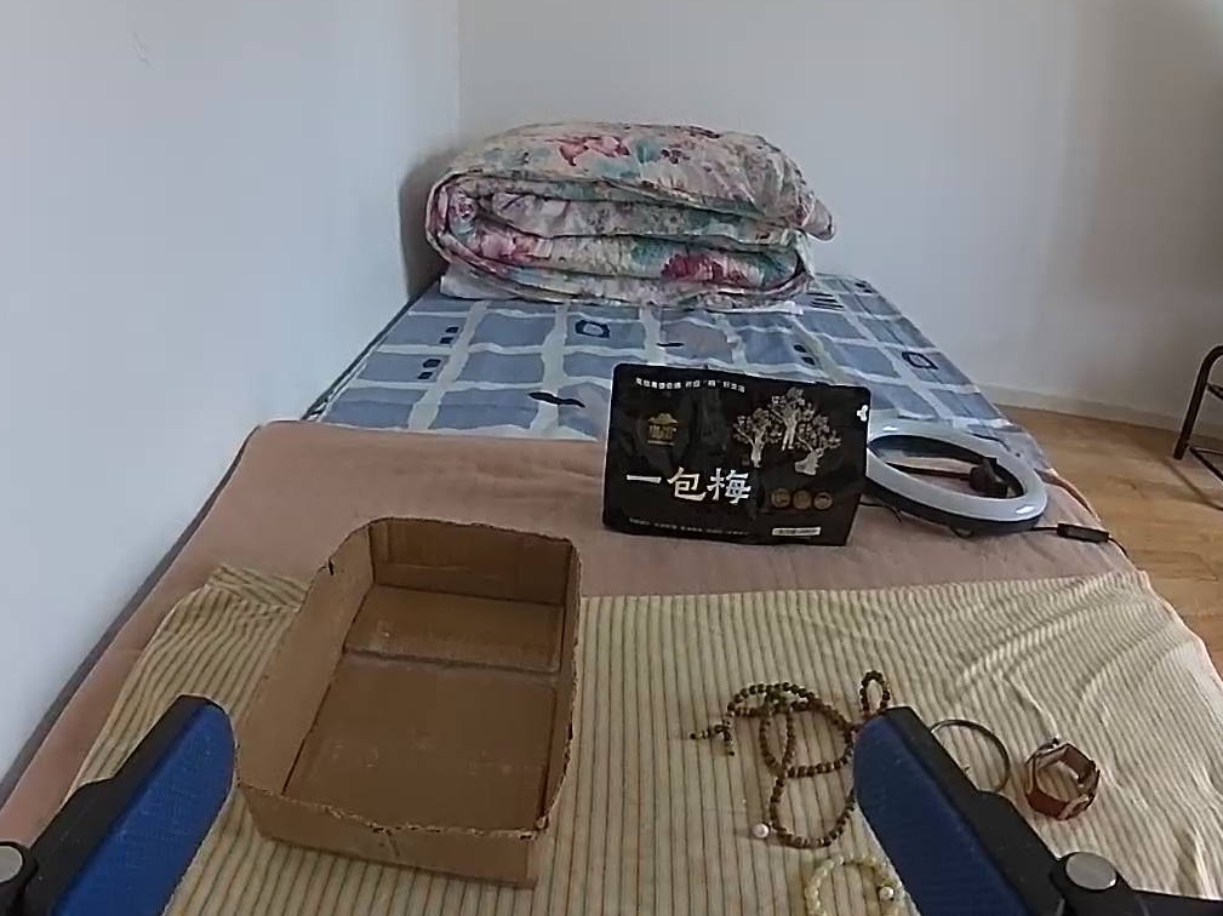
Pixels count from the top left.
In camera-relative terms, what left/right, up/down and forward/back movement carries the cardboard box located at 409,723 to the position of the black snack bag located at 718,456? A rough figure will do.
Right 24 cm, up 18 cm, forward 18 cm

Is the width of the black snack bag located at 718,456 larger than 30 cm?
No

